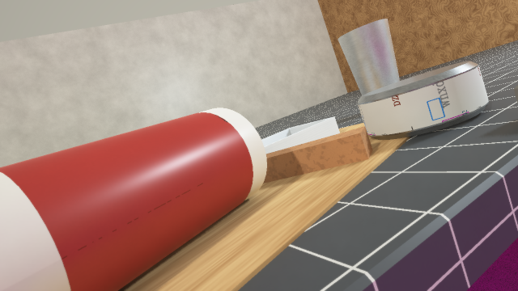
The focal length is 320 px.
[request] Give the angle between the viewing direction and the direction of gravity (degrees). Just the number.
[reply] 85
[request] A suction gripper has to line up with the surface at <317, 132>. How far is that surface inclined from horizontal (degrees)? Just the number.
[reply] 90
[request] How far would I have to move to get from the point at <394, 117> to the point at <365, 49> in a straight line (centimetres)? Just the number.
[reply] 22.7
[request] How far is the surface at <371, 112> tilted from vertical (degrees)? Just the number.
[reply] 0
